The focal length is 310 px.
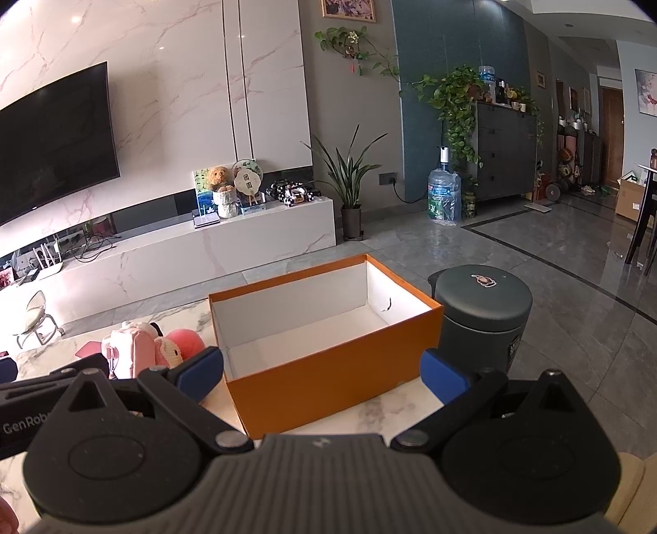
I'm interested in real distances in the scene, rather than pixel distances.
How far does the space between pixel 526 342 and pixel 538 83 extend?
3681 millimetres

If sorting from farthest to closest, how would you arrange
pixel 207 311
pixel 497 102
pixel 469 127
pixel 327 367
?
pixel 497 102, pixel 469 127, pixel 207 311, pixel 327 367

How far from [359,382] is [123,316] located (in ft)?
4.877

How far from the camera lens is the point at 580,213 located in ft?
7.719

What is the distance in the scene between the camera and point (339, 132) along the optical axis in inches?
75.00

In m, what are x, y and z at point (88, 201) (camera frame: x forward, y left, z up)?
(1.364, 1.357, 0.434)

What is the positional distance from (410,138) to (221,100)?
55.81 inches

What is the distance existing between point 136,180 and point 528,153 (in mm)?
3299

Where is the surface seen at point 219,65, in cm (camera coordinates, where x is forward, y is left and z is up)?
(138.9, 59.3, 121.5)

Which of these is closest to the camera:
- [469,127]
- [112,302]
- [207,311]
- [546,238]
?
[207,311]

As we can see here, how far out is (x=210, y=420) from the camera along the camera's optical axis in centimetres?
6.2

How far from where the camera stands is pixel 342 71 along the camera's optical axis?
5.650 ft

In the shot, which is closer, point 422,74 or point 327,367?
point 327,367

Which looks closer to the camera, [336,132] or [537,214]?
[336,132]

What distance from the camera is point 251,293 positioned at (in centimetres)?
49.0

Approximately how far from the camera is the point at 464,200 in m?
2.193

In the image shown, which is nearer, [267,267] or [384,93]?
[267,267]

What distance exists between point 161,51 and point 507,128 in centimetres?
270.0

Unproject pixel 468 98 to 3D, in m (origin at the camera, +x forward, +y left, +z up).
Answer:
(1.892, -1.124, 1.376)

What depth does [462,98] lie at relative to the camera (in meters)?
1.910

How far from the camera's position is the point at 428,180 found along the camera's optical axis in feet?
7.022

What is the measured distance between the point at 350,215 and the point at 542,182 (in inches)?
98.12

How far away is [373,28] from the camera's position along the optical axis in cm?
164.3
